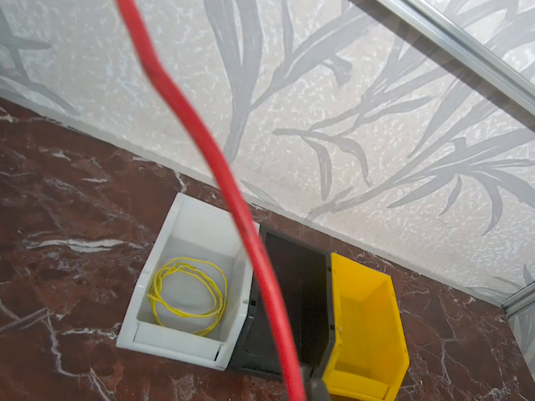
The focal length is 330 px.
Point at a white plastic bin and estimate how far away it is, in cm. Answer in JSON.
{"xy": [197, 233], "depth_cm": 48.2}
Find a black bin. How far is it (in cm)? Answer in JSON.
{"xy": [301, 264], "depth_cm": 52.7}
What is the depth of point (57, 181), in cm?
45.6
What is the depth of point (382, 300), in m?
0.545
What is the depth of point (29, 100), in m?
0.526
